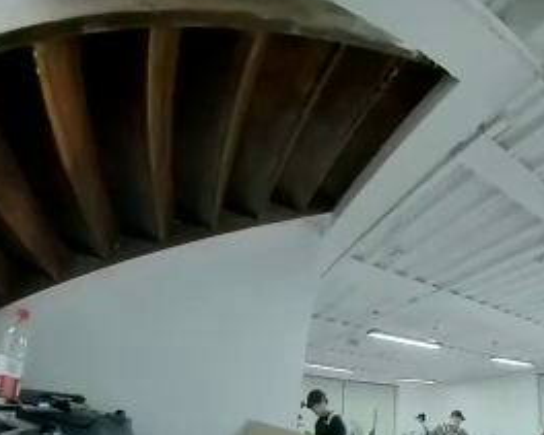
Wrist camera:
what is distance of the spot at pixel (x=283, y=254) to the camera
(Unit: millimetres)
1989 mm.

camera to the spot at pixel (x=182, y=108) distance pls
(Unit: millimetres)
1213 mm.

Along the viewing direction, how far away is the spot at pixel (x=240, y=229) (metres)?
1.912 m.

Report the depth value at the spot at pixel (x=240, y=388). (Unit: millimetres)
1574 mm.

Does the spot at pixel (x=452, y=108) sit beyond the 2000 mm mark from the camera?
No.

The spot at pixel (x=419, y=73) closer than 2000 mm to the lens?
Yes.

